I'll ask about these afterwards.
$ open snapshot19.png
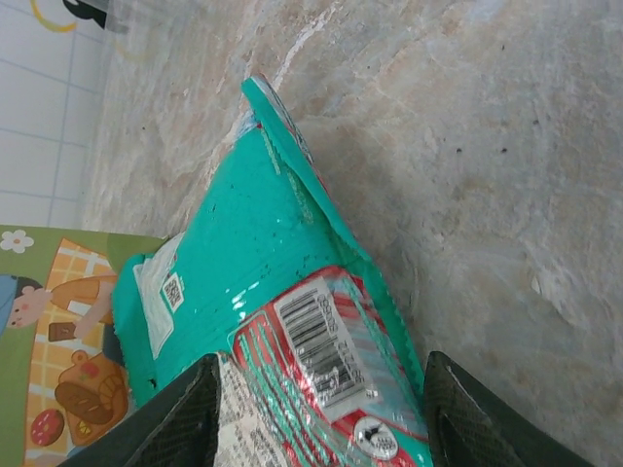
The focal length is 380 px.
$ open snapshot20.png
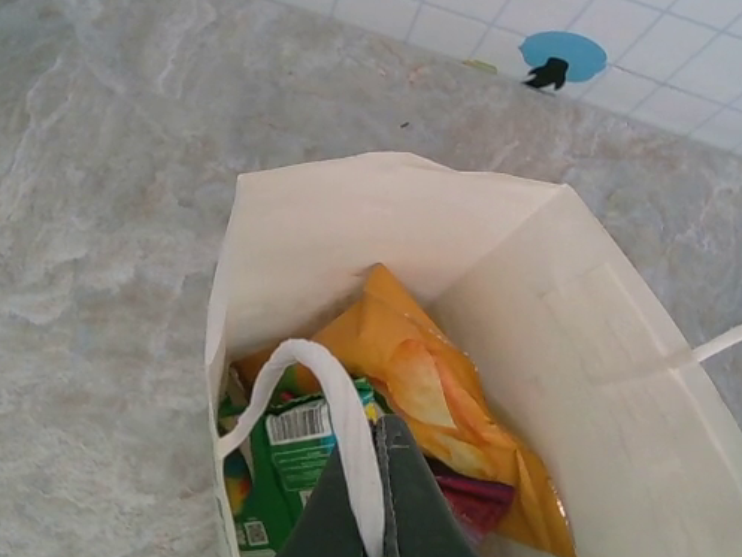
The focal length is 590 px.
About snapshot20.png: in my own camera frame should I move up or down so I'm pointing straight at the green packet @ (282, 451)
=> Down
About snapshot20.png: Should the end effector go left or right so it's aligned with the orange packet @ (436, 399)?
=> Right
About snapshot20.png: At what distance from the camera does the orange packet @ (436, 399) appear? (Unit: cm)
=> 26.1 cm
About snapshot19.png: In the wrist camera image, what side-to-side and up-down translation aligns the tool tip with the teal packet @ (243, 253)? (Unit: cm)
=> 2.5 cm left, 1.6 cm up
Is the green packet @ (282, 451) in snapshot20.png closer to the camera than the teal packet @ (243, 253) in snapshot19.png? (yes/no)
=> No
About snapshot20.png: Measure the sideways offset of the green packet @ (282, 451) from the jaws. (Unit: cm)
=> 4.2 cm left
